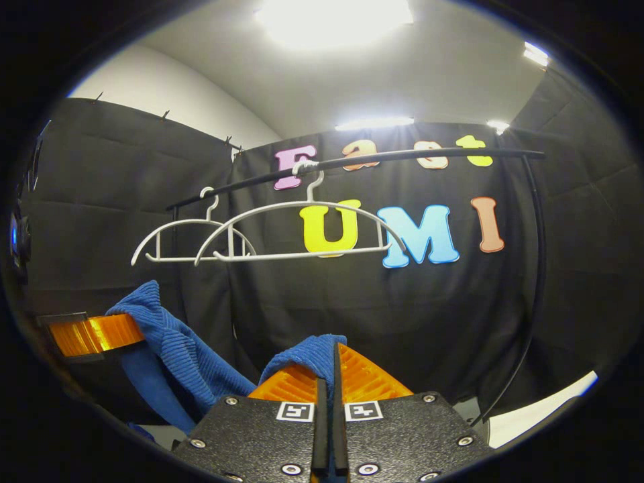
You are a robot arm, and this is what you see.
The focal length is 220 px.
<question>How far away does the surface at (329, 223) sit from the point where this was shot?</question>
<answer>It's roughly 107.5 cm from the lens.</answer>
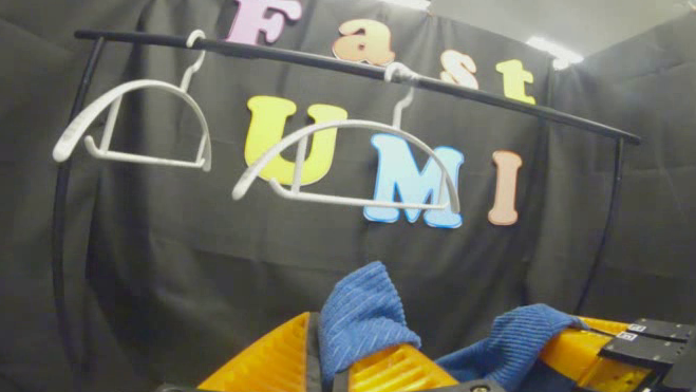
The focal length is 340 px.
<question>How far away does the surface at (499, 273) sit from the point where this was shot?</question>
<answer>It's roughly 101.1 cm from the lens.</answer>
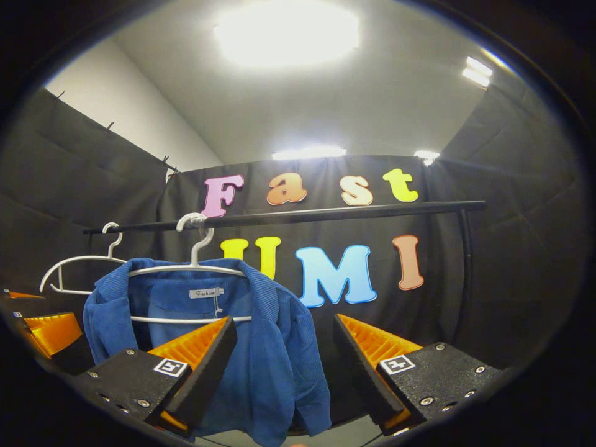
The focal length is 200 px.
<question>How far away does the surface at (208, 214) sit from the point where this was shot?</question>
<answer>It's roughly 106.3 cm from the lens.</answer>
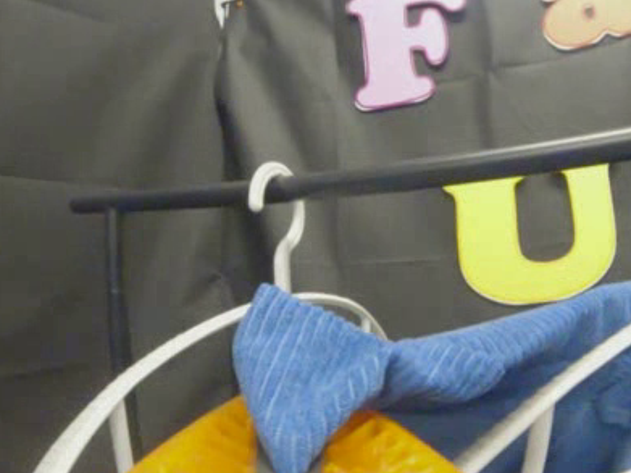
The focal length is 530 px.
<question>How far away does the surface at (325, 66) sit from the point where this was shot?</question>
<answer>It's roughly 115.1 cm from the lens.</answer>
